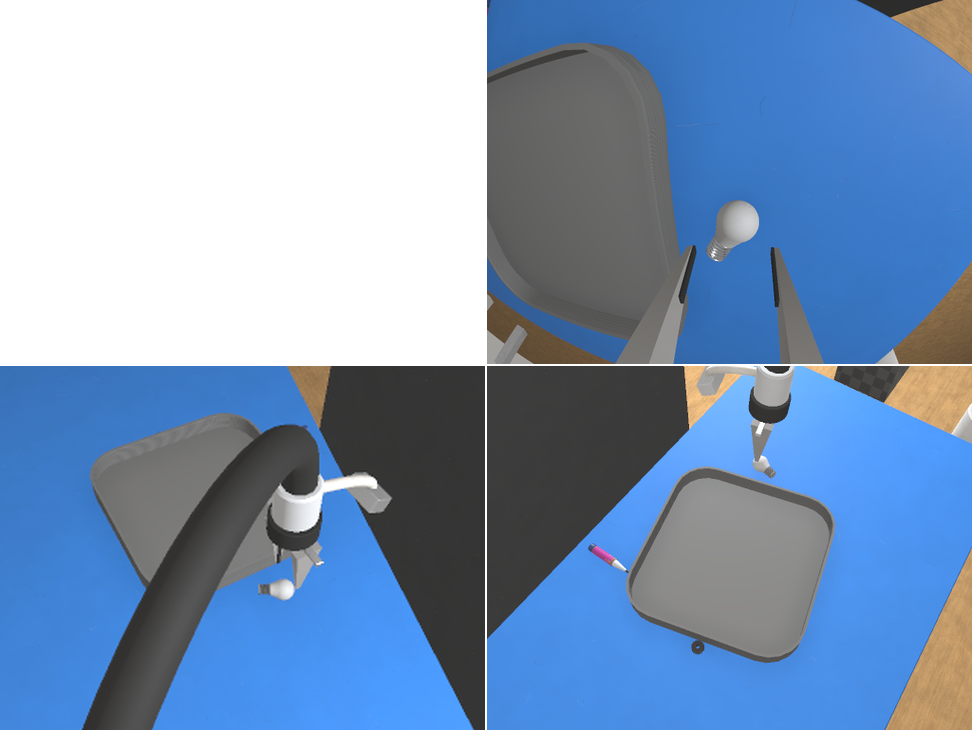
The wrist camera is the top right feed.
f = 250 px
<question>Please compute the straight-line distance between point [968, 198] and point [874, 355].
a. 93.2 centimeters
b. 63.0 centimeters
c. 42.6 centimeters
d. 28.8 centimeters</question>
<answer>d.</answer>
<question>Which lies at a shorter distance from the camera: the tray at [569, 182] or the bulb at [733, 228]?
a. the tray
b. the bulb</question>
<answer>b.</answer>
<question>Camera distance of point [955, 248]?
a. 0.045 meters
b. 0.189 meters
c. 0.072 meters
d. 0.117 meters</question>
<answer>b.</answer>
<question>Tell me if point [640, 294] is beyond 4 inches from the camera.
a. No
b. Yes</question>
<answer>b.</answer>
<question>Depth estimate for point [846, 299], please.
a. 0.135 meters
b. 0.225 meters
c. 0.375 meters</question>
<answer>b.</answer>
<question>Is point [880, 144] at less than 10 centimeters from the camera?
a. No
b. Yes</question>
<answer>a.</answer>
